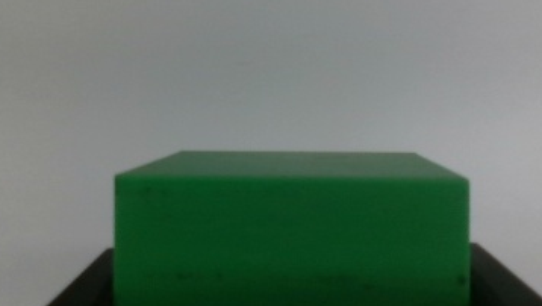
### depth of the green cube at [291, 270]
(in cm)
9.3 cm

### Check which of the surface at [262, 232] and the surface at [229, 138] is farther from the camera.
The surface at [229, 138]

### is the surface at [506, 161] closer than 50 cm to the camera
Answer yes or no.
Yes

### Depth of the surface at [526, 15] from the viewer in cm?
27.5 cm

### Estimate the distance from the camera to the surface at [226, 231]. (in cm)
9.3 cm

### How far does the camera sit from the surface at [194, 79] in cm?
28.7 cm

### the surface at [84, 202] further than 20 cm from cam
Answer yes or no.
Yes

